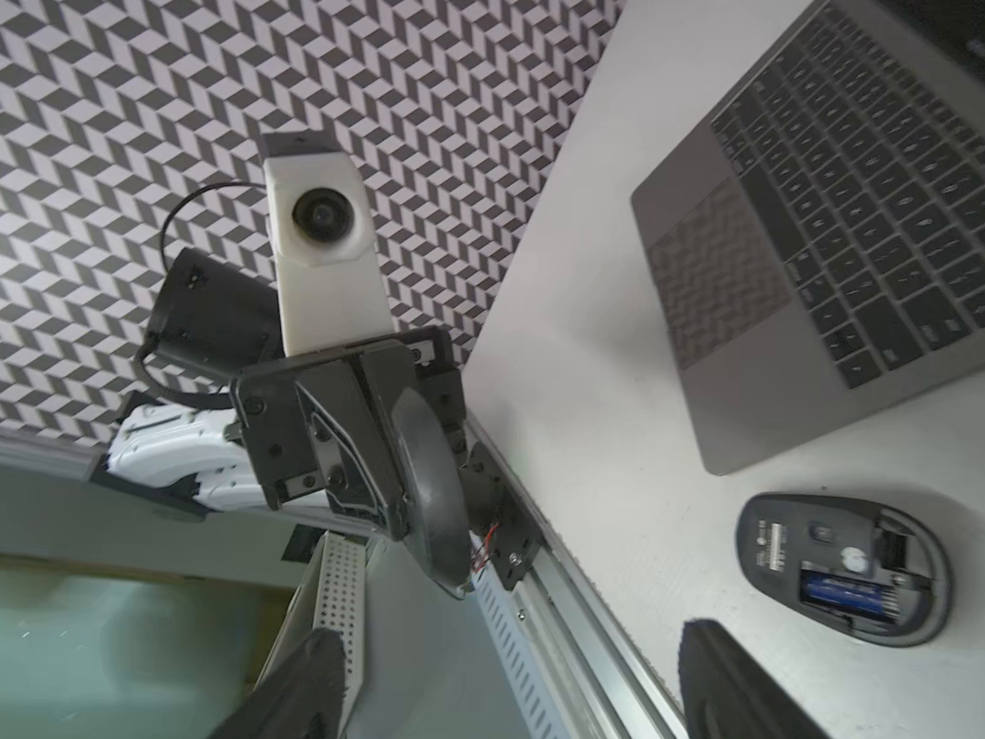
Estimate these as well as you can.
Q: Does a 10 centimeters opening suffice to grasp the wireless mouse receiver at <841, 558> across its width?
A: yes
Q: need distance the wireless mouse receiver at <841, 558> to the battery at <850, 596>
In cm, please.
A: Best guess: 1.5 centimeters.
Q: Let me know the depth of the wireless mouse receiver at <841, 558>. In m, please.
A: It's roughly 0.203 meters from the lens.
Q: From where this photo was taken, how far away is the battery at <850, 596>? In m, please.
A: Estimated at 0.200 meters.
